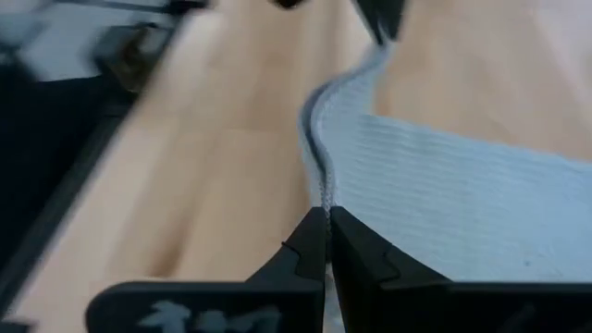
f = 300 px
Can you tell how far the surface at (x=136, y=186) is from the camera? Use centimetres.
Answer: 23.1 cm
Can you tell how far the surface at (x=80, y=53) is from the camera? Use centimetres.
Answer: 31.5 cm
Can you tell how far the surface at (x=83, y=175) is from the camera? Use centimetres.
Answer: 23.6 cm
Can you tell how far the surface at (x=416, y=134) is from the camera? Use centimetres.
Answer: 25.8 cm
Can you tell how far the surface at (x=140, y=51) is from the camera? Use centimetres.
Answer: 26.8 cm
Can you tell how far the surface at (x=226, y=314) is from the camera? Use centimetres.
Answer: 3.5 cm
